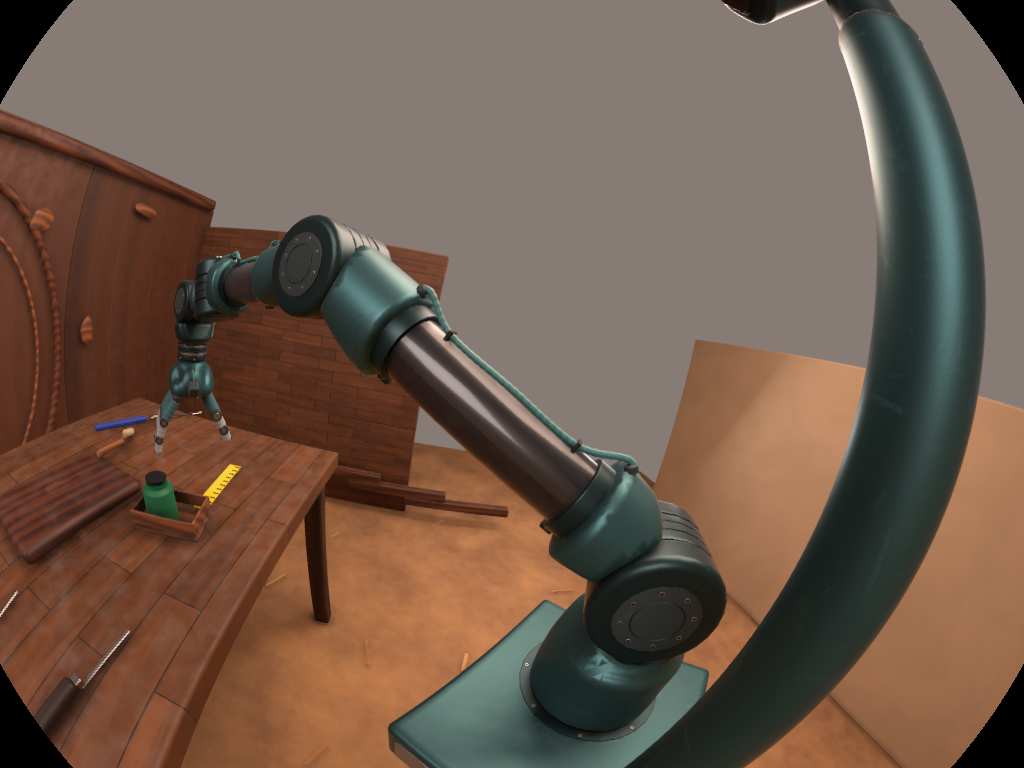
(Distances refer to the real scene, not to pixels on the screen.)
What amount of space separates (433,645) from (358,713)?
0.428m

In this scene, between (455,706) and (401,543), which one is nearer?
(455,706)

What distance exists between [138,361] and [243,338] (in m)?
0.674

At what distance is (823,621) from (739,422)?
223.8 cm

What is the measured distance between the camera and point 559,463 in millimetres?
269

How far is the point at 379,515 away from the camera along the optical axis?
1.855m

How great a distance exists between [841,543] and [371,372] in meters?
0.354

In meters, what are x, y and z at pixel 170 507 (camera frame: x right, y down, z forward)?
(-0.634, 0.229, 0.402)

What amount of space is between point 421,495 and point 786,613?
198.0 centimetres

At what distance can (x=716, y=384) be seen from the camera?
7.011 feet

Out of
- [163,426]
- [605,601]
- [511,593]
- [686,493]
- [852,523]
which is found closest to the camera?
[852,523]

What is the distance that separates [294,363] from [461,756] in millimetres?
1948

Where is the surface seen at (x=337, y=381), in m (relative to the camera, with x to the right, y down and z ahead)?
(-0.951, -0.014, 1.757)

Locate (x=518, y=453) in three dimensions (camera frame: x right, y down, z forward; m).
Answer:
(0.005, 0.054, 0.270)

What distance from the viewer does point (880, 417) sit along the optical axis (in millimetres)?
68

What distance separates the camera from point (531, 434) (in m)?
0.275

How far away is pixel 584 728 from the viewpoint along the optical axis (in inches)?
9.25

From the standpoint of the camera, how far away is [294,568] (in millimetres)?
1209

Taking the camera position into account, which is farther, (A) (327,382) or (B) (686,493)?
(B) (686,493)

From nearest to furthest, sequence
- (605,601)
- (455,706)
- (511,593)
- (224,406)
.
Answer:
(605,601)
(455,706)
(511,593)
(224,406)

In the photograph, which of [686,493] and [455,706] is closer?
[455,706]

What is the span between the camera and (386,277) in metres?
0.291

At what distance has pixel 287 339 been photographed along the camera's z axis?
1658mm
